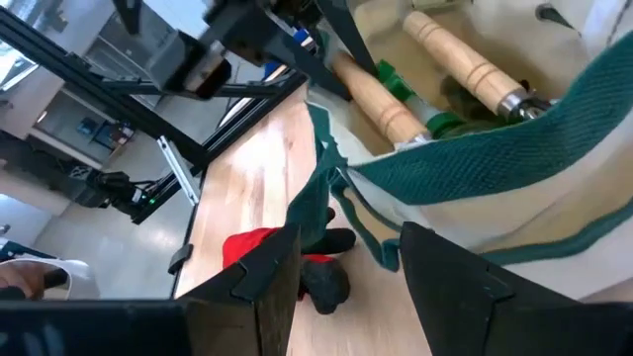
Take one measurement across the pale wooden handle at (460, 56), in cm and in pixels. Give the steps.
Actual span ≈ 1.6 cm
Edges: (448, 70), (469, 47)
Span in pixels = √((469 - 448)² + (70 - 47)²) = 31 px
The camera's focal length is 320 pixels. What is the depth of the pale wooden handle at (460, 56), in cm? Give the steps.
Depth = focal length × actual span / span in pixels = 320 × 1.6 / 31 = 16.5 cm
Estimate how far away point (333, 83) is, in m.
0.190
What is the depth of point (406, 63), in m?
0.212
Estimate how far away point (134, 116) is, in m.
0.597
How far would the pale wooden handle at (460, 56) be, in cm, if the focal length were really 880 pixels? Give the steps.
Depth = focal length × actual span / span in pixels = 880 × 1.6 / 31 = 45.4 cm
